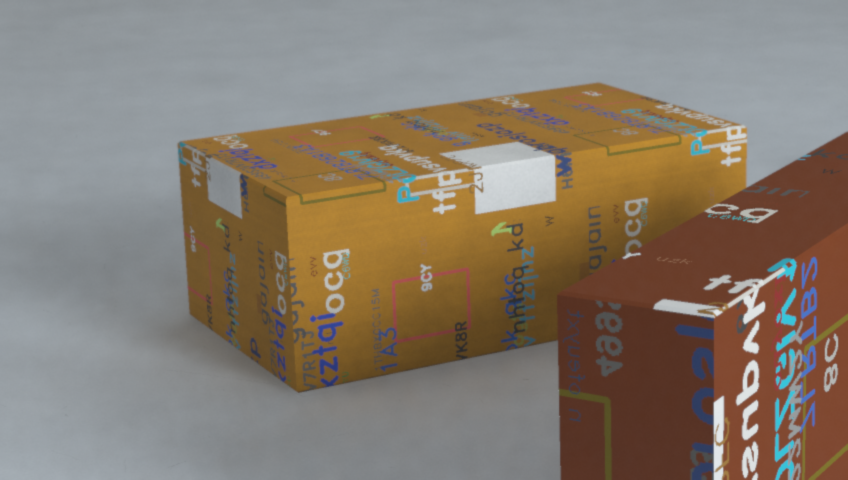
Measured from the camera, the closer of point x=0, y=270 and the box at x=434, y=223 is the box at x=434, y=223.
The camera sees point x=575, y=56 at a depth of 114.5 cm.
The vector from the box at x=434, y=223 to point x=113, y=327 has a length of 13.1 cm.
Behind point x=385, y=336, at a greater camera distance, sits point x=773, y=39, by 54.3 cm.
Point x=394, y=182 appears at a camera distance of 62.0 cm.
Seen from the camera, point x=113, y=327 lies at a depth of 69.3 cm.
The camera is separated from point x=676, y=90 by 104.4 cm.
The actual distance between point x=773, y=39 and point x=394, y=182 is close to 60.1 cm.
